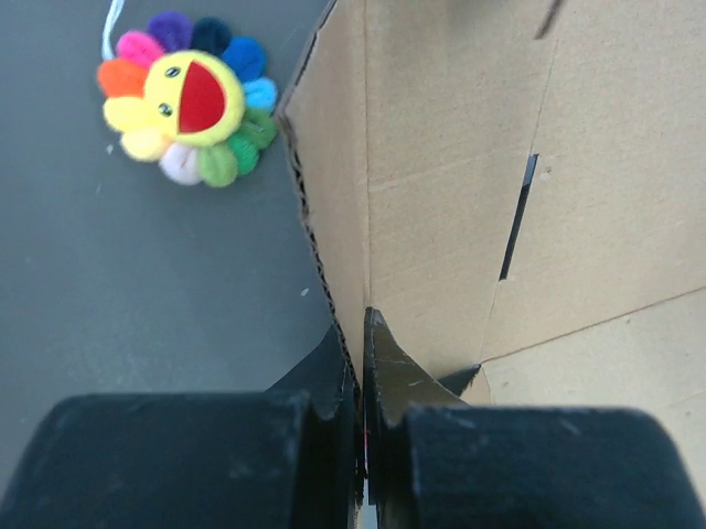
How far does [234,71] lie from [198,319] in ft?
0.363

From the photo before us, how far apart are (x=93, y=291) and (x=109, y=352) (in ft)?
0.090

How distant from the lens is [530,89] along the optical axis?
12.6 cm

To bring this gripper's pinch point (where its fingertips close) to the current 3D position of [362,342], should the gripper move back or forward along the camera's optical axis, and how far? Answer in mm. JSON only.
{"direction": "back", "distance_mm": 37}

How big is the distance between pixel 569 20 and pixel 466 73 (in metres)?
0.034

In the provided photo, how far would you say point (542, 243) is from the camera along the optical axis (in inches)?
6.80

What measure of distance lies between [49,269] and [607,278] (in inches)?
9.93

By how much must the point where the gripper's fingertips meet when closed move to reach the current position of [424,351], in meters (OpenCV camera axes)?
(0.028, 0.019, 0.041)

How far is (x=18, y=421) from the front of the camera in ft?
0.587

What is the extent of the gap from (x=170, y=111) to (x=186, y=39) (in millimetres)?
33

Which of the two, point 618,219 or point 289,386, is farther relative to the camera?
point 618,219

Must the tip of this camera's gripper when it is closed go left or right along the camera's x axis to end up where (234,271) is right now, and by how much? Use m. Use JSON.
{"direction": "left", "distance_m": 0.058}

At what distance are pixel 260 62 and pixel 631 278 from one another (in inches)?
8.06

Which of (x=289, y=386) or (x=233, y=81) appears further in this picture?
(x=233, y=81)

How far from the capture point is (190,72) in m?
0.176

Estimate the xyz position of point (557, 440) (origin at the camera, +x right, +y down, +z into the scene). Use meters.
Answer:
(0.015, 0.013, 0.032)

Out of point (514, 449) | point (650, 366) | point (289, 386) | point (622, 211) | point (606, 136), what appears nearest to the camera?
point (514, 449)

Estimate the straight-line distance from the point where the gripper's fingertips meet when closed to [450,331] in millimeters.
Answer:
56

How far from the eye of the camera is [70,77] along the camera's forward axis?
183 mm

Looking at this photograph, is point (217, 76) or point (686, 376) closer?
point (217, 76)

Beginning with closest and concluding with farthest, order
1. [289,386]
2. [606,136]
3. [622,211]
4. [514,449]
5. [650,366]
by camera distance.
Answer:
1. [514,449]
2. [289,386]
3. [606,136]
4. [622,211]
5. [650,366]

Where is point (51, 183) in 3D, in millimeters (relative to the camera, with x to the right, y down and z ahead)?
(-131, -35, 182)

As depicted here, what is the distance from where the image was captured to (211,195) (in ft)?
0.643

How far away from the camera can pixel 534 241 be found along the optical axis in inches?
6.72

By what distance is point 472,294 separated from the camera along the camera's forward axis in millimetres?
177

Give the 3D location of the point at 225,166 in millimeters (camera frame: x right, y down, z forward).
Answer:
(-57, -42, 185)

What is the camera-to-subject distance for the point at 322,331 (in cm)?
20.7
